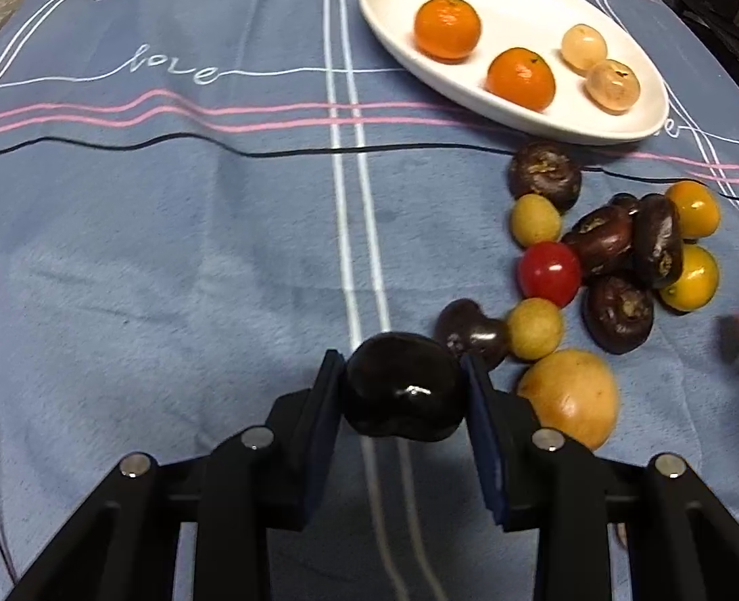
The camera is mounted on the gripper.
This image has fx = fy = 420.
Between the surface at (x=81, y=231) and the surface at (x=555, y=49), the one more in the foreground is the surface at (x=81, y=231).
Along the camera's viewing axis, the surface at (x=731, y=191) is 24.2 centimetres out.
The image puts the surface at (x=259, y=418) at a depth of 15.4 centimetres.
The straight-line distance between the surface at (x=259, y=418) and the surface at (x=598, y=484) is 12.4 centimetres.
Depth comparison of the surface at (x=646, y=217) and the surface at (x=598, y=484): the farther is the surface at (x=646, y=217).
